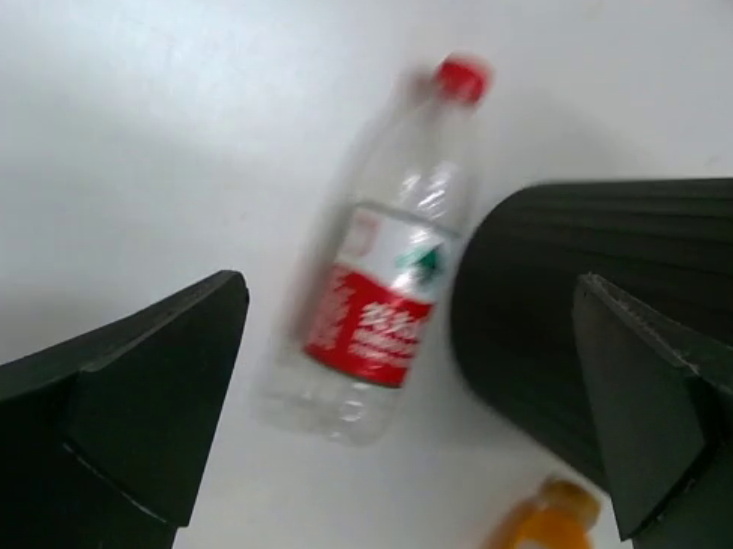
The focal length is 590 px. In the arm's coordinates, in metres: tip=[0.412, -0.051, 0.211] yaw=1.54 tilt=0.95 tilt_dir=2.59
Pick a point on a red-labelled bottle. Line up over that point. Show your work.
Red-labelled bottle: at (350, 341)
Where the gripper would land: (205, 220)
Offset right in the picture ≈ 0.056 m
Offset up in the picture ≈ -0.061 m
Picture right, in the arm's axes = (cos(yaw), sin(yaw)) = (cos(1.54), sin(1.54)) = (0.031, 1.000)
Picture up, in the arm's axes = (-sin(yaw), cos(yaw)) = (-1.000, 0.031)
Move = offset right × picture right + offset up × picture up = 0.056 × (0.031, 1.000) + (-0.061) × (-1.000, 0.031) = (0.063, 0.054) m
Goal = tip + move = (0.412, -0.051) + (0.063, 0.054) = (0.475, 0.003) m
Distance to move = √(0.063² + 0.054²) = 0.083 m
Lined up to begin with (within 0.02 m)? 0.083 ≥ 0.02, so no
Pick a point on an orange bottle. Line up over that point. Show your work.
Orange bottle: at (544, 537)
Where the gripper would land: (205, 220)
Offset right in the picture ≈ 0.224 m
Offset up in the picture ≈ -0.246 m
Picture right, in the arm's axes = (cos(yaw), sin(yaw)) = (cos(1.54), sin(1.54)) = (0.031, 1.000)
Picture up, in the arm's axes = (-sin(yaw), cos(yaw)) = (-1.000, 0.031)
Move = offset right × picture right + offset up × picture up = 0.224 × (0.031, 1.000) + (-0.246) × (-1.000, 0.031) = (0.253, 0.216) m
Goal = tip + move = (0.412, -0.051) + (0.253, 0.216) = (0.665, 0.165) m
Distance to move = √(0.253² + 0.216²) = 0.333 m
Lined up to begin with (within 0.02 m)? 0.333 ≥ 0.02, so no
